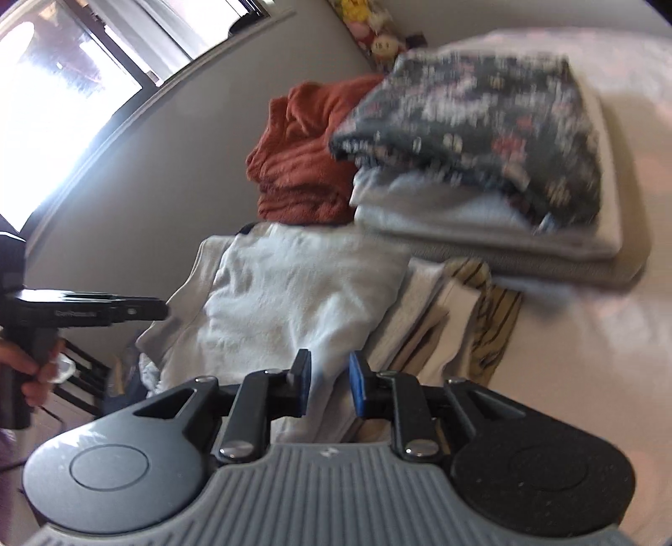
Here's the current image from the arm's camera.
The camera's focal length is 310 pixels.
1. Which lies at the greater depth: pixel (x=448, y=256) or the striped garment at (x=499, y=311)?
pixel (x=448, y=256)
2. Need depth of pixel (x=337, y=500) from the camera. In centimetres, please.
about 4 centimeters
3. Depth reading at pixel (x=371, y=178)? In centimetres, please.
about 28 centimeters
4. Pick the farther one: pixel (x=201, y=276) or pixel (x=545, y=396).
pixel (x=201, y=276)
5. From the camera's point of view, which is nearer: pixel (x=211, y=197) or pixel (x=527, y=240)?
pixel (x=527, y=240)
